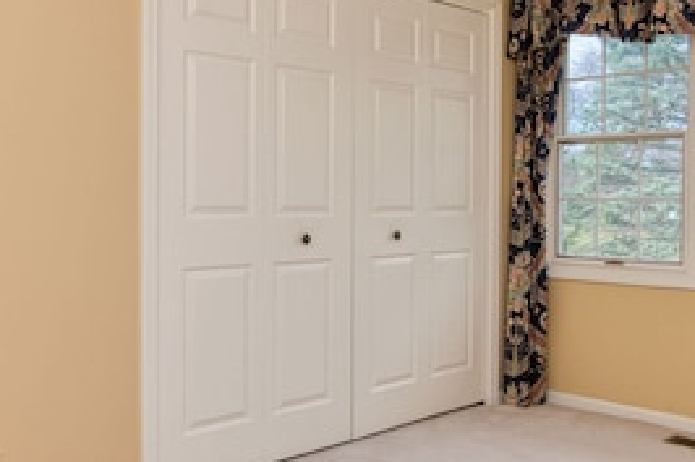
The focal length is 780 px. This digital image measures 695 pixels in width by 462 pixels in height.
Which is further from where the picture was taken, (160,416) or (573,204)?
(573,204)

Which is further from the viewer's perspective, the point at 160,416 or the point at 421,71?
the point at 421,71

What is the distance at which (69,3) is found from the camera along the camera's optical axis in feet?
9.17

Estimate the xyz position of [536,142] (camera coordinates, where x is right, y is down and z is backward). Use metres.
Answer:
(1.06, -0.49, -4.22)

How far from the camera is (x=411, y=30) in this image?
3.86 metres

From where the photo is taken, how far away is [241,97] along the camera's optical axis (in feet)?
10.7

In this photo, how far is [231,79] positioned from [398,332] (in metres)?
1.51

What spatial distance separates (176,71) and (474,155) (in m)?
1.77

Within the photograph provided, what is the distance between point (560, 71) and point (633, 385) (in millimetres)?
1724

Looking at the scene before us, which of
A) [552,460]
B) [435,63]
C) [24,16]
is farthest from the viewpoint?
[435,63]

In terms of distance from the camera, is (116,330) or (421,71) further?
(421,71)

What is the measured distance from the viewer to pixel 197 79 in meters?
3.12

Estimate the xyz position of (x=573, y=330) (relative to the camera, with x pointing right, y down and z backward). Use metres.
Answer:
(1.27, 0.55, -4.23)

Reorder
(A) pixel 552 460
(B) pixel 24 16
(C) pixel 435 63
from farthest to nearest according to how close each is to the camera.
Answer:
(C) pixel 435 63 → (A) pixel 552 460 → (B) pixel 24 16

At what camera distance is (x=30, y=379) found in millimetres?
2760

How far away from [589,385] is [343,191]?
5.77 feet

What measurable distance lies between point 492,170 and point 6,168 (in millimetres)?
2476

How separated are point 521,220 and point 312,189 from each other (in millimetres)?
1371

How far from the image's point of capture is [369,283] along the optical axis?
12.4 feet

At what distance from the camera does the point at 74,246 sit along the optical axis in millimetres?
2834

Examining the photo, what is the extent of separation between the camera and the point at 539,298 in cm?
426

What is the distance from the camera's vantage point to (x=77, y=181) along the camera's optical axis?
2.83 meters

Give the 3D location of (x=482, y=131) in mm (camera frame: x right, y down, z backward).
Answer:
(754, -548, -4232)
